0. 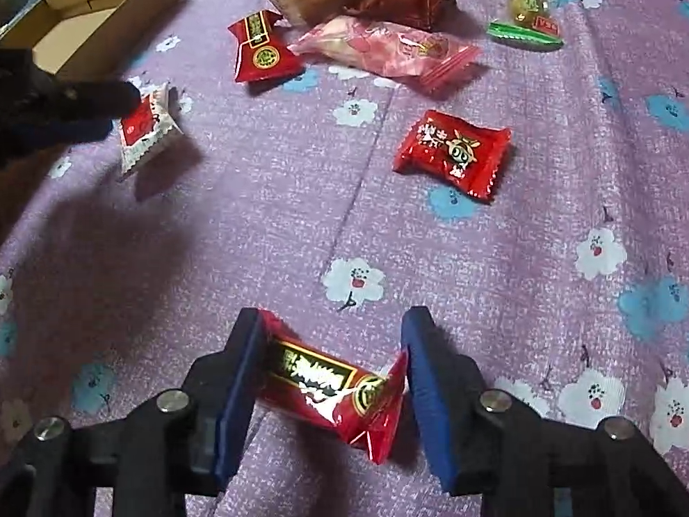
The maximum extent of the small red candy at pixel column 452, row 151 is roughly 3.8 centimeters.
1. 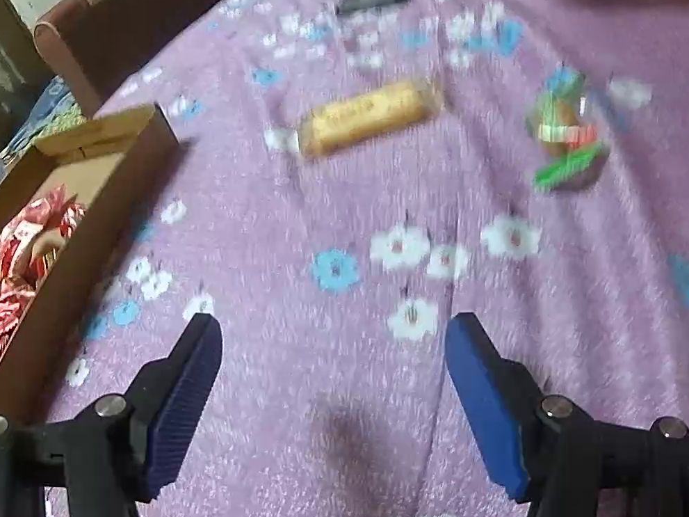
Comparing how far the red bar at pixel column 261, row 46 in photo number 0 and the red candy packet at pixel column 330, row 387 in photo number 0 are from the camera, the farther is the red bar.
